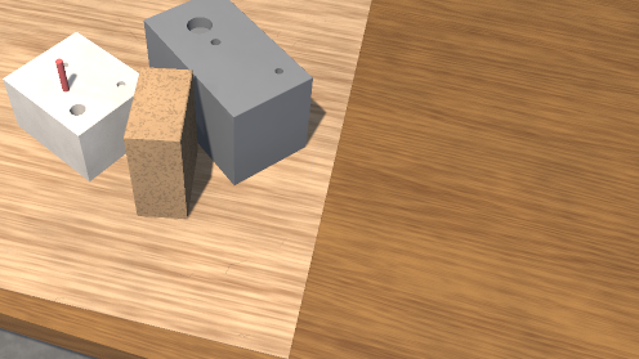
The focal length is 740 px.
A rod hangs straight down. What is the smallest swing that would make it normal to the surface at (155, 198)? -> 90°
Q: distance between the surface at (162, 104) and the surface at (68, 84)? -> 4 inches
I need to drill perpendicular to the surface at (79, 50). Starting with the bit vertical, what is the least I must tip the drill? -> 0°
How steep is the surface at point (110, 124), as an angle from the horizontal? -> 90°
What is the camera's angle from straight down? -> 38°
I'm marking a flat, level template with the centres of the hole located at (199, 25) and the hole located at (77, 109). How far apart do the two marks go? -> 4 inches
